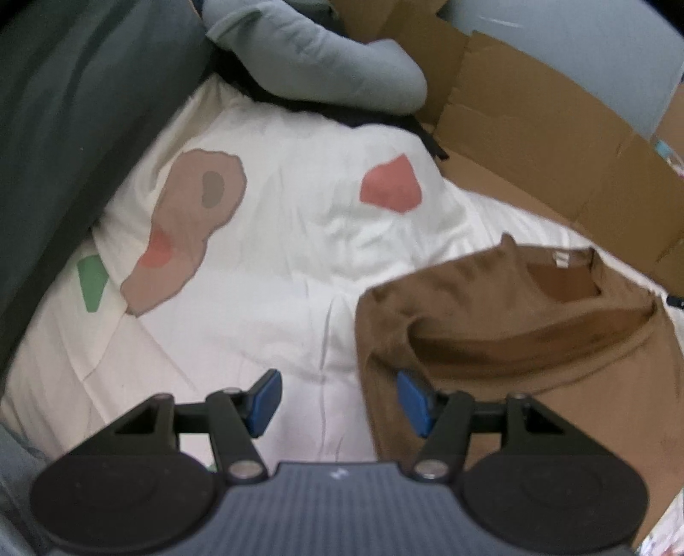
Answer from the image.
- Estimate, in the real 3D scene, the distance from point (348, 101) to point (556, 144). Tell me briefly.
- 34.4cm
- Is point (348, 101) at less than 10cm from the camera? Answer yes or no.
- no
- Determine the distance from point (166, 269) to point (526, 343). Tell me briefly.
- Somewhere around 28.6cm.
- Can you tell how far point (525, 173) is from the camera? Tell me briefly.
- 42.5cm, roughly.
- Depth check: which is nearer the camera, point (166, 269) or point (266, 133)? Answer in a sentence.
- Point (166, 269) is in front.
